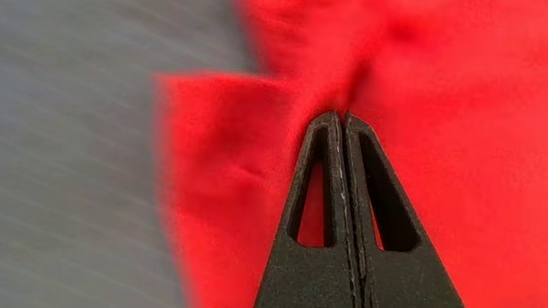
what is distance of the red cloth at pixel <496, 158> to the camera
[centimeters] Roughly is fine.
15 centimeters

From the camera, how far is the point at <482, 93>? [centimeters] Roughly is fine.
15 centimeters

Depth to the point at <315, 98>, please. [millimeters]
136 millimeters

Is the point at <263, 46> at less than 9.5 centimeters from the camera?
No

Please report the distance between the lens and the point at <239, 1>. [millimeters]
152 millimeters

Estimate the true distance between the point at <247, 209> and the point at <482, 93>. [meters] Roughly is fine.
0.10 meters

